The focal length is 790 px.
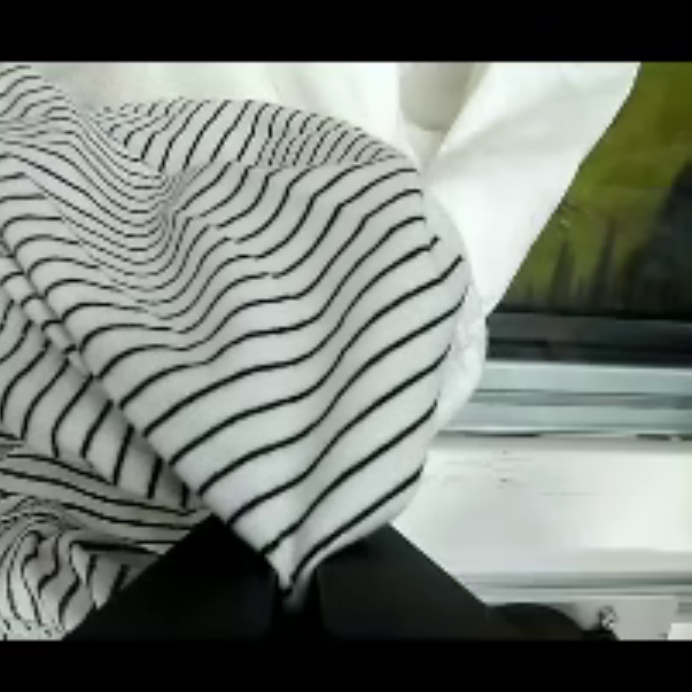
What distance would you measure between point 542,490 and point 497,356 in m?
0.079

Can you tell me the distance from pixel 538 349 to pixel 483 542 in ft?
0.352

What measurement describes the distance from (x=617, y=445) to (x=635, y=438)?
0.010 m

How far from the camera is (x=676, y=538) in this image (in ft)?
1.479

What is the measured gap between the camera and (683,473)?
43.9cm

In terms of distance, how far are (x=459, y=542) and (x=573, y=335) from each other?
4.83 inches

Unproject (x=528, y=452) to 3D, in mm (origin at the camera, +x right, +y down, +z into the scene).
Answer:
(95, 56, 417)

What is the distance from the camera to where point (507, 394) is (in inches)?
16.12

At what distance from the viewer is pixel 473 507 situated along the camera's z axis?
16.46 inches

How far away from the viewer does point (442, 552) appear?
0.421m

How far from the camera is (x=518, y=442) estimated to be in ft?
1.361

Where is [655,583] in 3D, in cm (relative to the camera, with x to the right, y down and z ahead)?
(17.2, 13.3, 45.0)

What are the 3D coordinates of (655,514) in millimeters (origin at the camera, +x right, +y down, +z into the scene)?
(169, 93, 443)

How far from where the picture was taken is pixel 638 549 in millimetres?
447

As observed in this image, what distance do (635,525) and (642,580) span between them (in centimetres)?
3.3

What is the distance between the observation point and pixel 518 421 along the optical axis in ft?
1.359

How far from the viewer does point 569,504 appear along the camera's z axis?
0.430m

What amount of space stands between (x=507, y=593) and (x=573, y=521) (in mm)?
53
